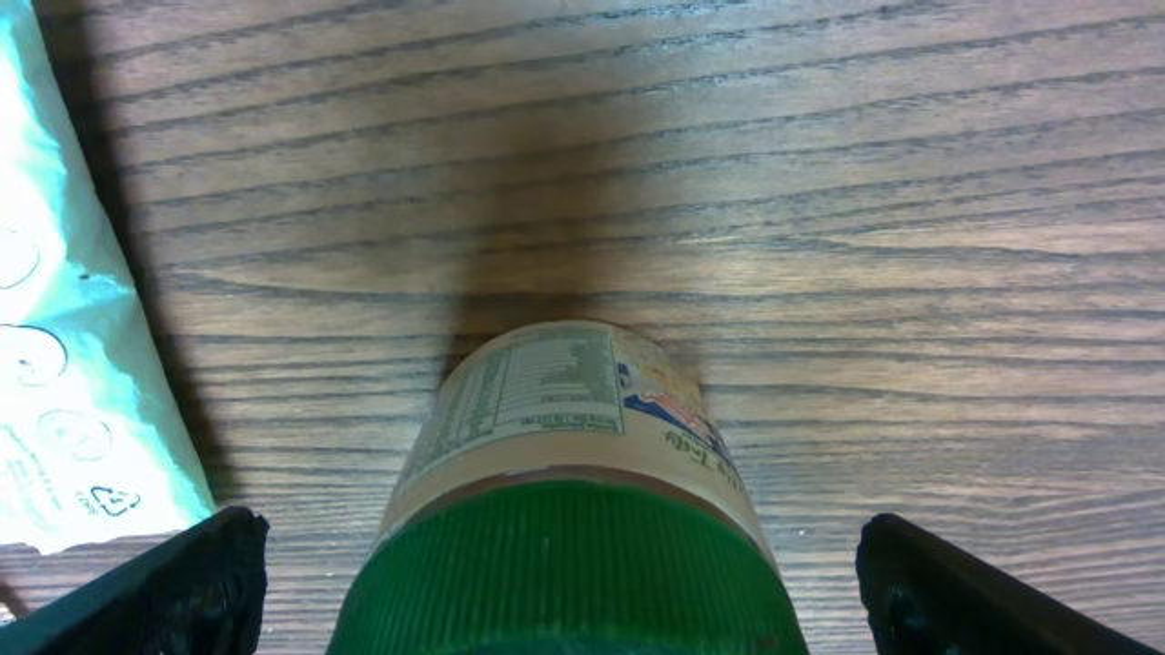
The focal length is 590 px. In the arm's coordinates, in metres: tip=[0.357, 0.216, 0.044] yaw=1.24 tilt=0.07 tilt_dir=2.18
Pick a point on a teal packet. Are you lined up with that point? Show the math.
Teal packet: at (102, 481)
Where the gripper would land: (568, 396)
Error right in the image ≈ -0.097 m
Error up in the image ≈ -0.008 m
Image right, in the arm's axes = (cos(yaw), sin(yaw)) = (cos(1.24), sin(1.24)) = (0.325, 0.946)
Image up, in the arm's axes = (-sin(yaw), cos(yaw)) = (-0.946, 0.325)
Move = error right · image right + error up · image up = -0.097 · (0.325, 0.946) + (-0.008) · (-0.946, 0.325) = (-0.024, -0.094) m
Target = tip + move = (0.357, 0.216) + (-0.024, -0.094) = (0.333, 0.122) m
Distance to move = √((-0.024)² + (-0.094)²) = 0.097 m
Lined up (within 0.02 m)? 0.097 ≥ 0.02, so no
